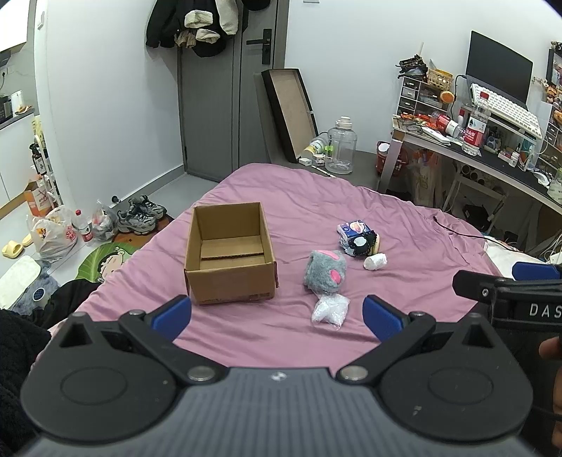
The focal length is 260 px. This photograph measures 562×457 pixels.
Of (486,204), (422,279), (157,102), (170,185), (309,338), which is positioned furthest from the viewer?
(170,185)

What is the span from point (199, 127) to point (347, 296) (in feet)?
5.279

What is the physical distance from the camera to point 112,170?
1313 mm

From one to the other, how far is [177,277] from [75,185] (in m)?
1.142

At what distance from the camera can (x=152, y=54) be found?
120.6 cm

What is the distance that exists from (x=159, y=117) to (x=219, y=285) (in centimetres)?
153.8

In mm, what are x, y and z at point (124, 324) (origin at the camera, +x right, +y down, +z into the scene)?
(-54, 32, 76)

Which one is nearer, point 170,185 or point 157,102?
point 157,102

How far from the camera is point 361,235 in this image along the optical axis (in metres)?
0.593

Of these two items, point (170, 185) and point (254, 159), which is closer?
point (254, 159)

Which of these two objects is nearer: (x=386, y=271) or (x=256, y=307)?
(x=256, y=307)

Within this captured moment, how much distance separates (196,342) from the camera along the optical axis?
1.327 feet

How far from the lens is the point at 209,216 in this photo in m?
0.582

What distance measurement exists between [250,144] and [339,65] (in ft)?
2.405

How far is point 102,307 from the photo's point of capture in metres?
0.437

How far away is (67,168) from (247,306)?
51.02 inches

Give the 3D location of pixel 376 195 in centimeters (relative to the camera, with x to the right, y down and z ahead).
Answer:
(32.1, -12.6, 80.8)

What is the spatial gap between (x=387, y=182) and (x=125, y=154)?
147.6 cm

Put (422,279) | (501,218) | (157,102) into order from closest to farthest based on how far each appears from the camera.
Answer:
1. (422,279)
2. (501,218)
3. (157,102)

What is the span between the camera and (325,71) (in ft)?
3.679

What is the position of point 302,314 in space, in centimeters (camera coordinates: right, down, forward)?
(4.4, 14.6, 45.9)

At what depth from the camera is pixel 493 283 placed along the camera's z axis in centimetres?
11.9

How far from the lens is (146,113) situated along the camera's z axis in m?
1.388
